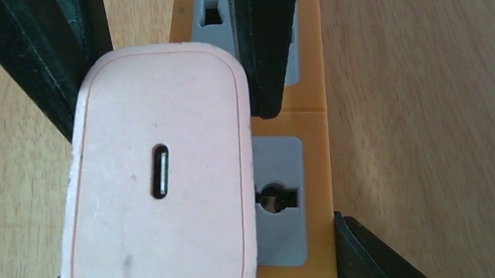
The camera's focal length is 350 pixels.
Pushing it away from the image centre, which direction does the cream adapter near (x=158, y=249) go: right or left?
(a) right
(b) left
b
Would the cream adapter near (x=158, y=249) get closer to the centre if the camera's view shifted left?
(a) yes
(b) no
a
